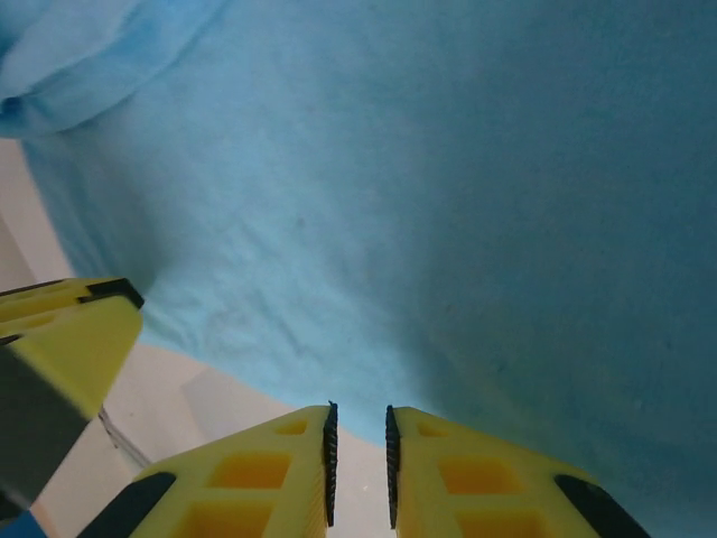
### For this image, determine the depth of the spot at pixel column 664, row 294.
It's 7.2 cm away.

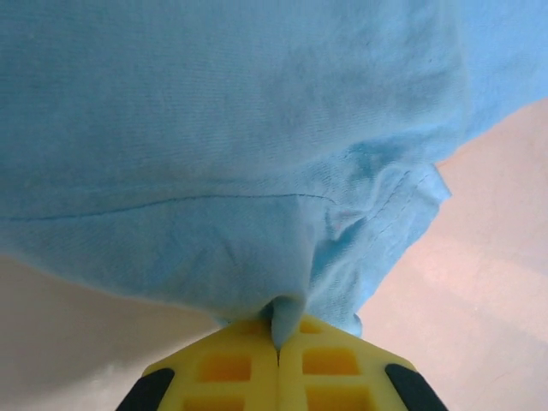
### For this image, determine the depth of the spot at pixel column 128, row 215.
It's 7.8 cm away.

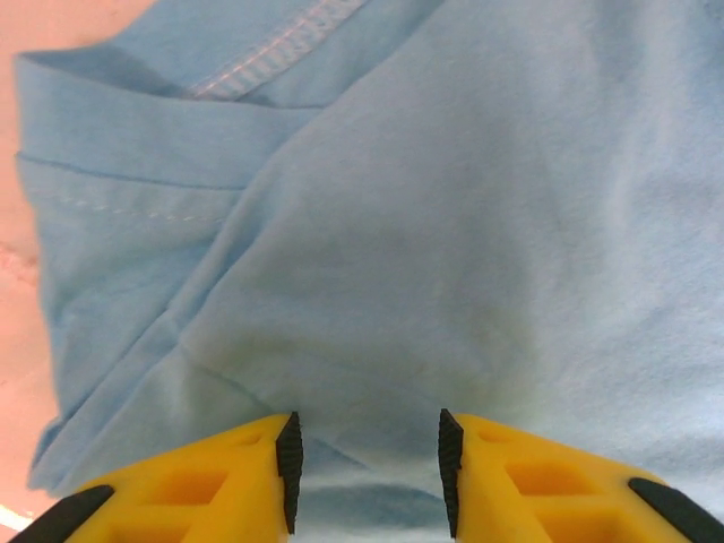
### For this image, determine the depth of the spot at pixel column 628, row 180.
It's 9.7 cm away.

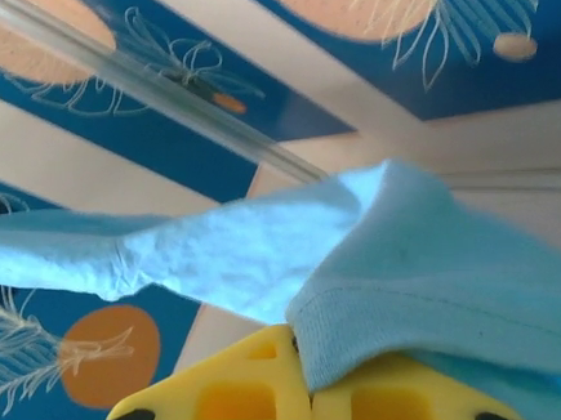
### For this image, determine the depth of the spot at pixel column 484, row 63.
It's 44.2 cm away.

